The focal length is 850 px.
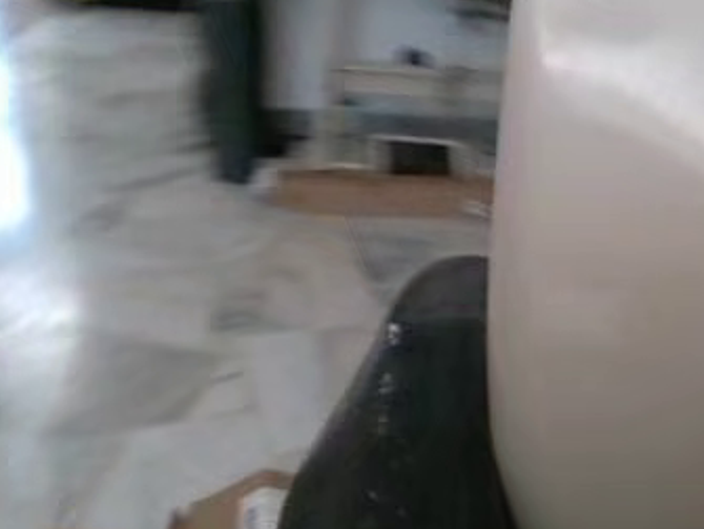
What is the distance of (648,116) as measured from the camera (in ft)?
0.278

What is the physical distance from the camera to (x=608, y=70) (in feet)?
0.282

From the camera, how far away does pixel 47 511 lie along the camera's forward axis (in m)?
1.169

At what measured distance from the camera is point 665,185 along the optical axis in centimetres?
8.5

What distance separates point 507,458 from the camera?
0.071 m

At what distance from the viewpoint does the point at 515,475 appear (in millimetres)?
70
